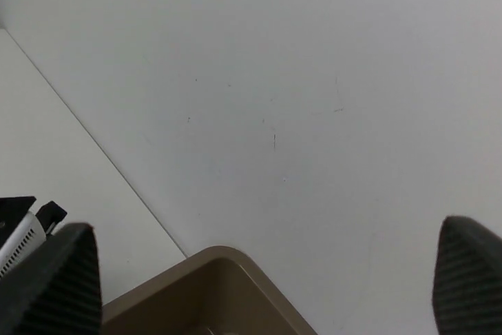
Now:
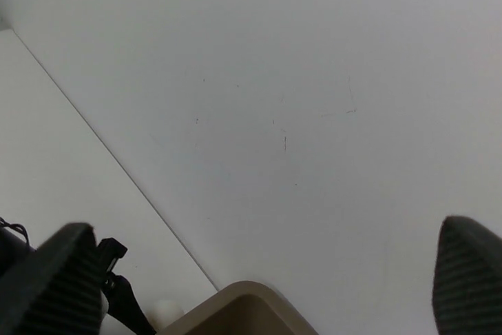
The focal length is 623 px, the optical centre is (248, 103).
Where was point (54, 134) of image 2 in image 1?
[46, 132]
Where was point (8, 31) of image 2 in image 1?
[1, 30]
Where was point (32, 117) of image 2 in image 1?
[25, 115]
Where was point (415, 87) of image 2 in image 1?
[397, 86]
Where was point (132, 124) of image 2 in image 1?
[123, 122]
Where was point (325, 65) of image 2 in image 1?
[311, 66]
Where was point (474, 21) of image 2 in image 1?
[452, 24]
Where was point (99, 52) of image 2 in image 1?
[91, 51]
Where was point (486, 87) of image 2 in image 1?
[463, 87]
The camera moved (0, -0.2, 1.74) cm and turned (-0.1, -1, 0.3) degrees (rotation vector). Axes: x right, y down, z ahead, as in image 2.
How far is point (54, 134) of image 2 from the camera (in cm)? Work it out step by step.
Match in image 1: (46, 132)
Lens distortion: small
With the camera's turn undone = (46, 132) rotated by (0.1, 1, -0.3) degrees = (58, 132)
Disparity in x = 58 - 54 = 4 px, too small to triangulate
Depth by eye ≈ 76.9 cm
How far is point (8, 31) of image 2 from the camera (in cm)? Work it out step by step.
Match in image 1: (1, 30)
Lens distortion: small
With the camera's turn undone = (1, 30) rotated by (0.1, 1, -0.3) degrees = (13, 31)
Disparity in x = 13 - 8 = 5 px, too small to triangulate
Depth by eye ≈ 89.2 cm
